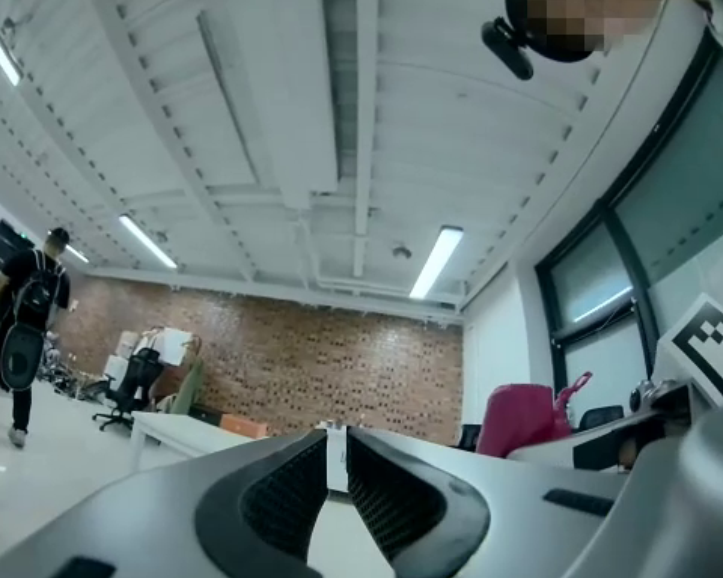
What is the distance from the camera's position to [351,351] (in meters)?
2.996

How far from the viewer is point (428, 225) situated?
2.371m

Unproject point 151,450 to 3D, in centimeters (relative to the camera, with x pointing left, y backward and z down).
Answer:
(221.8, -145.1, 169.8)

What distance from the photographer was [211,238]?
9.386 feet

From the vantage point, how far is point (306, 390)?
2.682 m

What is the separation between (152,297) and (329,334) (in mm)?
3438

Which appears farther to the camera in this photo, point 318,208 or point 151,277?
point 151,277

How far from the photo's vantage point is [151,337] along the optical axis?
236.0 cm

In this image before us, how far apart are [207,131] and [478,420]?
4.000m

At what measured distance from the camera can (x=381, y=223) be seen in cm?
243.0

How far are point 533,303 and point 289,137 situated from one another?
2.487 meters

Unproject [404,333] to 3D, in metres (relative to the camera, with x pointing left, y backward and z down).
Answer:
(-0.613, -3.175, 0.620)

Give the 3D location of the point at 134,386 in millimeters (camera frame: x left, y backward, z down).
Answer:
(2594, -1719, 1066)

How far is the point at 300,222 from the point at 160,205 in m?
2.104

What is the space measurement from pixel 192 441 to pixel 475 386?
2.860m

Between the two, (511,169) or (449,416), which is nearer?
(511,169)

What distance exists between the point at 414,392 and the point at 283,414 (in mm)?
1721

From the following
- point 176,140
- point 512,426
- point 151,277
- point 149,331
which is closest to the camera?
point 512,426

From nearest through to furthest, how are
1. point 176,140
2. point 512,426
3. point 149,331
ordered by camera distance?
point 512,426 → point 176,140 → point 149,331

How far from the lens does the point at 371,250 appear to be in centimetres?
281.0

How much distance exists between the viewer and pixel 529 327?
1849 mm

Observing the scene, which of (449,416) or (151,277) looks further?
(151,277)

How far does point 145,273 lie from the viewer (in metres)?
3.423
